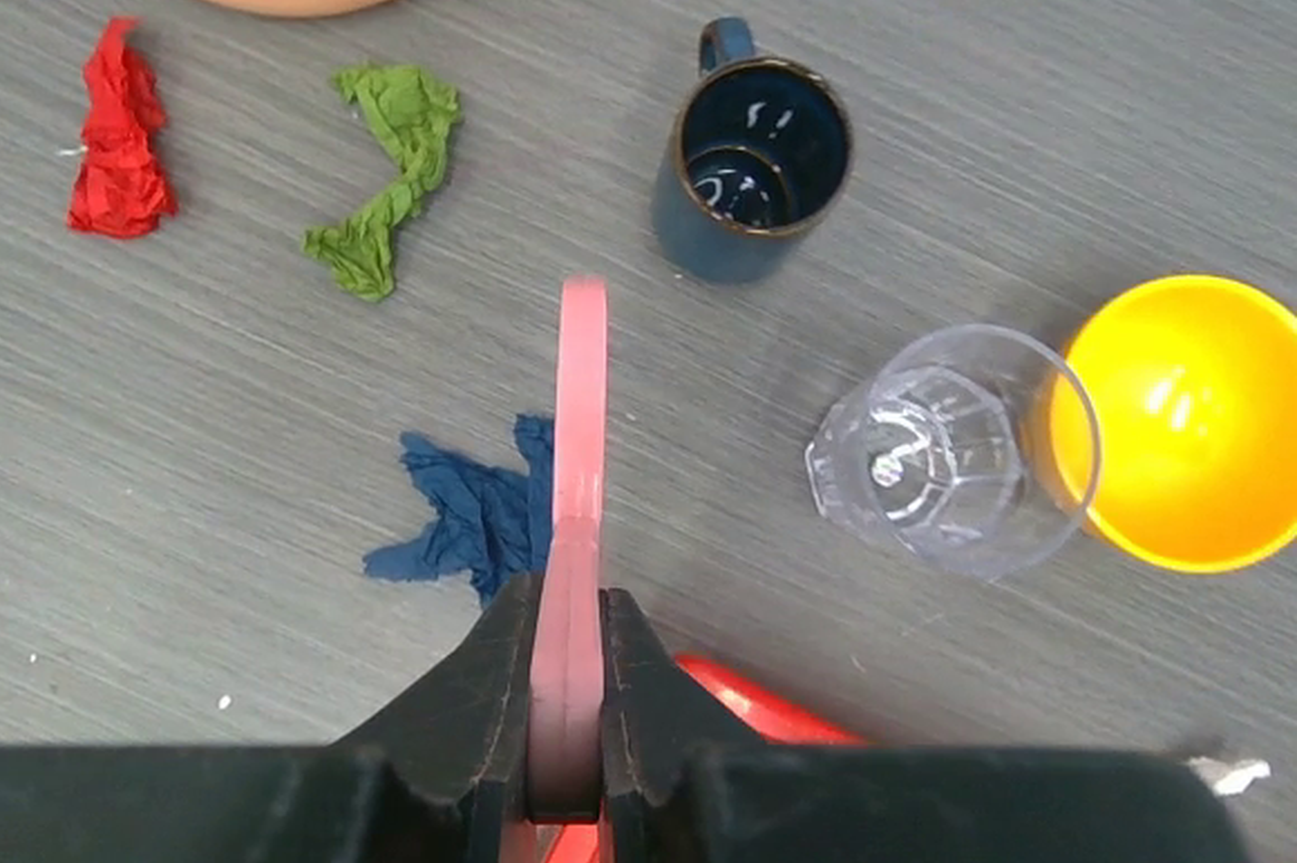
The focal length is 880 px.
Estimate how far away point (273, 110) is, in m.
0.369
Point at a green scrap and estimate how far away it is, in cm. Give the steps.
Pixel: (410, 108)
Edges: (359, 296), (403, 65)
Size in the image = √((403 − 359)² + (296 − 65)²) = 235 px
Actual size ≈ 9.5 cm
Depth = focal length × actual size ÷ size in the image = 880 × 9.5 ÷ 235 = 35.6 cm
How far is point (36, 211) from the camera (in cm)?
36.3
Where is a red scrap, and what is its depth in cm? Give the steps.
Pixel: (121, 197)
Edges: (119, 238), (138, 57)
Size in the image = √((138 − 119)² + (238 − 57)²) = 182 px
Actual size ≈ 7.5 cm
Depth = focal length × actual size ÷ size in the image = 880 × 7.5 ÷ 182 = 36.3 cm
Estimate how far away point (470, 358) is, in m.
0.369
